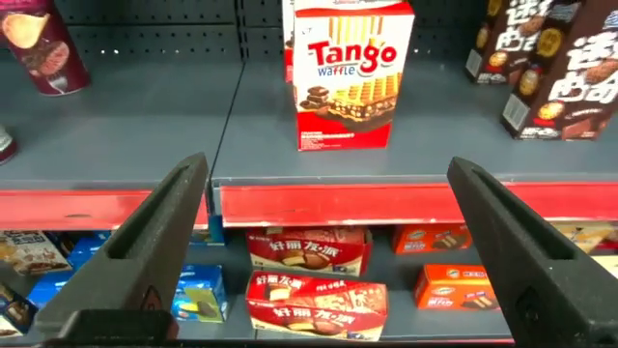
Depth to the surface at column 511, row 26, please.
40.1 cm.
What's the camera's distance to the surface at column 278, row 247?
61.6 cm.
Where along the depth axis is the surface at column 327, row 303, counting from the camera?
49.1 cm.
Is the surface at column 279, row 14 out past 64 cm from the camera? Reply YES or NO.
NO.
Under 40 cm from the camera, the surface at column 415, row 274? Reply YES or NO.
NO.
